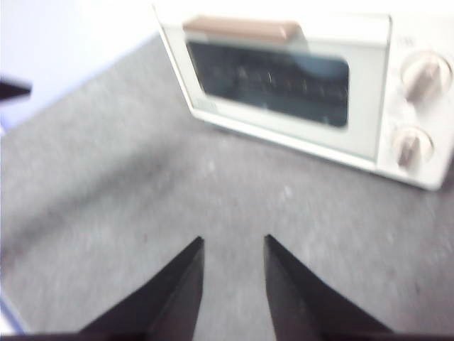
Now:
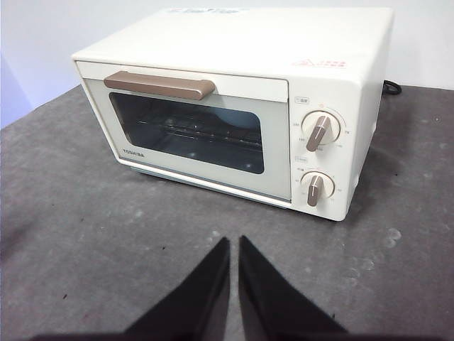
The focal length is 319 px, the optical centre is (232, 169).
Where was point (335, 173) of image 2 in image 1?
[435, 131]
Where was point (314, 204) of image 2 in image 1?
[405, 165]
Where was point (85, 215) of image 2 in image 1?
[161, 165]
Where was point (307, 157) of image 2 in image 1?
[403, 110]
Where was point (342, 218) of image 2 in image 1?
[437, 184]
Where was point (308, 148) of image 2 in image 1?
[406, 100]
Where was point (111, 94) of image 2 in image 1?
[185, 42]
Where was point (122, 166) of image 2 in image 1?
[195, 118]
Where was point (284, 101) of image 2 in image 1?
[383, 45]
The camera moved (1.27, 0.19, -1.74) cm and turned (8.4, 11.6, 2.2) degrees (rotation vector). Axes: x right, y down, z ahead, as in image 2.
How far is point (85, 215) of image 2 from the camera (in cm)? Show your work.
Match in image 1: (161, 165)
Lens distortion: small
With the camera's turn undone = (161, 165) rotated by (-8.4, -11.6, -2.2) degrees = (89, 218)
Disparity in x = 89 - 85 = 4 px, too small to triangulate
Depth ≈ 47.5 cm
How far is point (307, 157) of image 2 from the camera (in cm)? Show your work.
Match in image 1: (403, 110)
Lens distortion: small
With the camera's turn undone = (403, 110) rotated by (-8.4, -11.6, -2.2) degrees = (324, 156)
Disparity in x = 324 - 307 = 17 px
Pixels from centre = 324 - 232 = 92 px
Depth = (focal length · move right - pixels from centre · move ahead) / disparity = (319 · 1.27 - 92 · (-1.74)) / 17 = (405.13 - (-160.08)) / 17 = 565.21 / 17 = 33.2 cm
